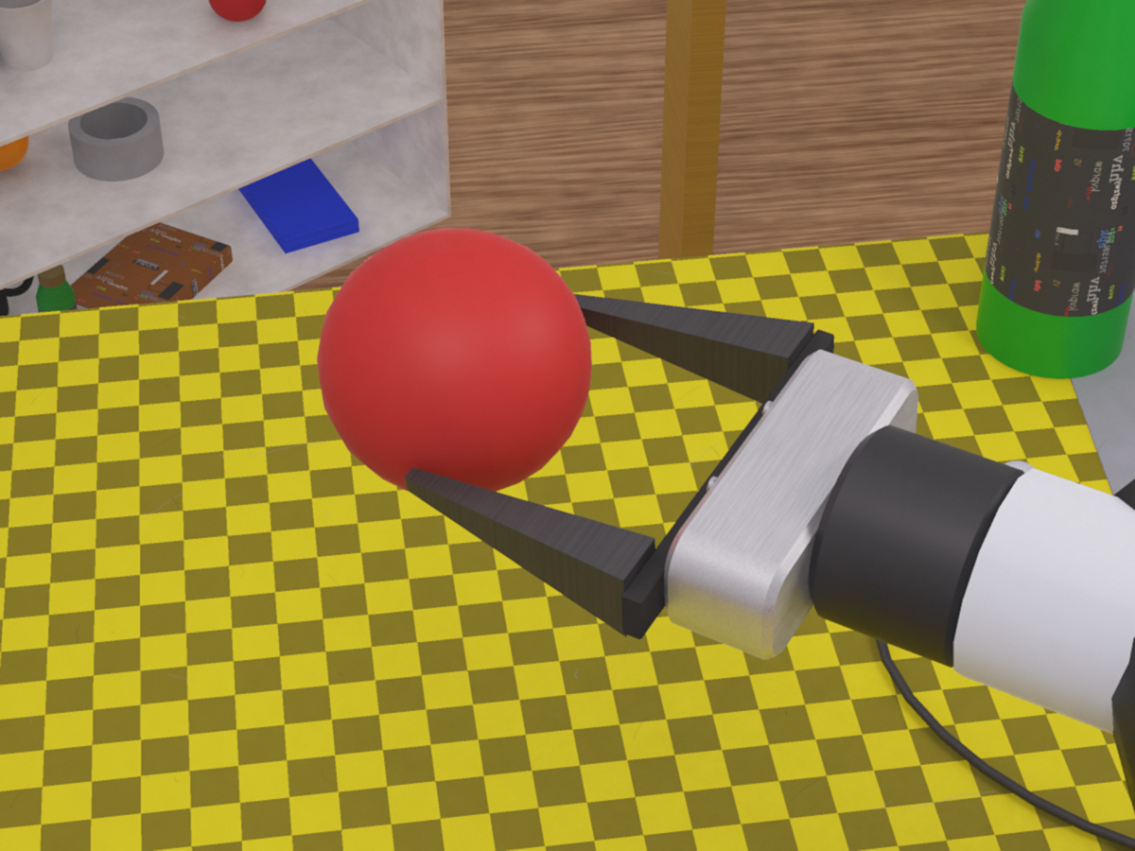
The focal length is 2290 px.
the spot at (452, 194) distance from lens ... 2882 mm.
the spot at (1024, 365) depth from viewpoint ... 1164 mm.
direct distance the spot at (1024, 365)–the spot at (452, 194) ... 1778 mm.
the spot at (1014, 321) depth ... 1152 mm.
